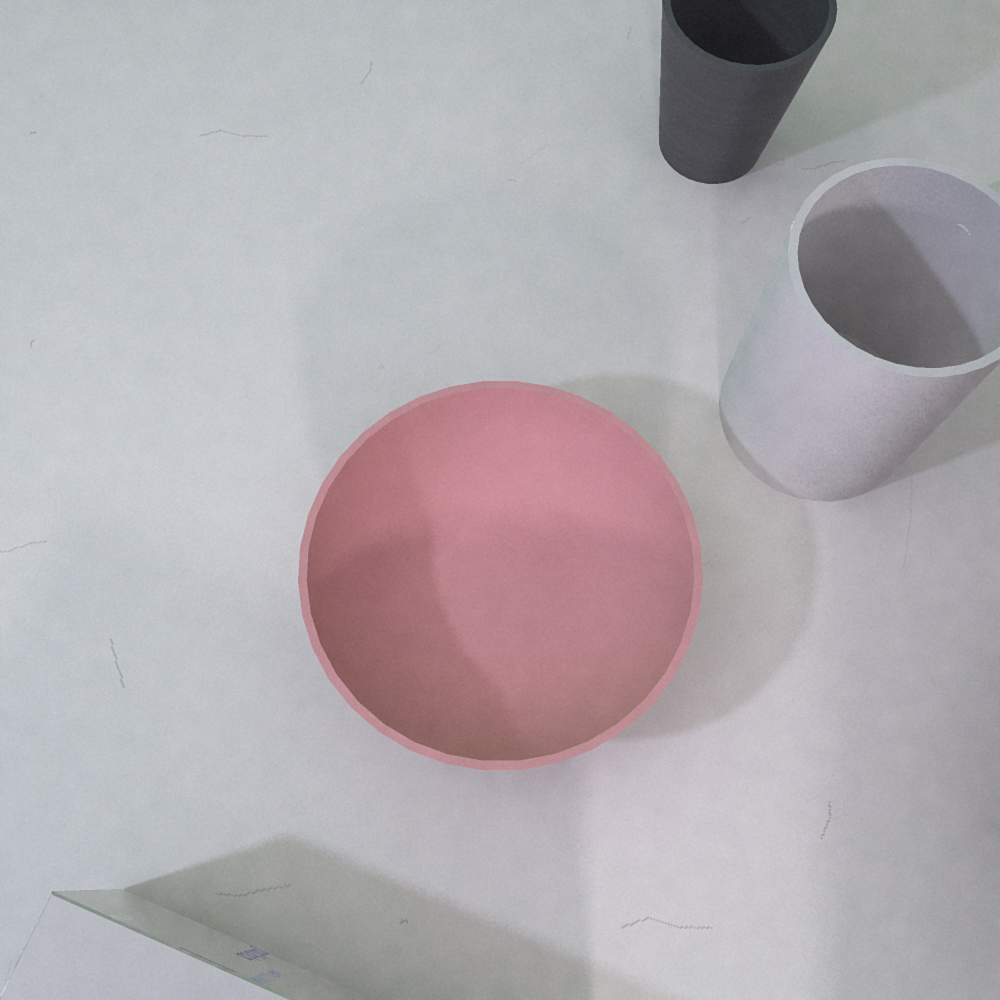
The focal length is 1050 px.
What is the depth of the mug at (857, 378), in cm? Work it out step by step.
Physical size ~ 13.2 cm
Opposite edges: (804, 498), (952, 167)
Size in pixels = sqrt((952 - 804)**2 + (498 - 167)**2) = 363 px
Depth = focal length * physical size / size in pixels = 1050 * 13.2 / 363 = 38.2 cm
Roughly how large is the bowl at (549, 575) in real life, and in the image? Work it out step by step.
Physical size ~ 13.9 cm
Opposite edges: (298, 575), (702, 575)
Size in pixels = 702 - 298 = 404 px
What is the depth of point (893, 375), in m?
0.317
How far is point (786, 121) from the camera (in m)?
0.481
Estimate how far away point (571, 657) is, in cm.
39.3
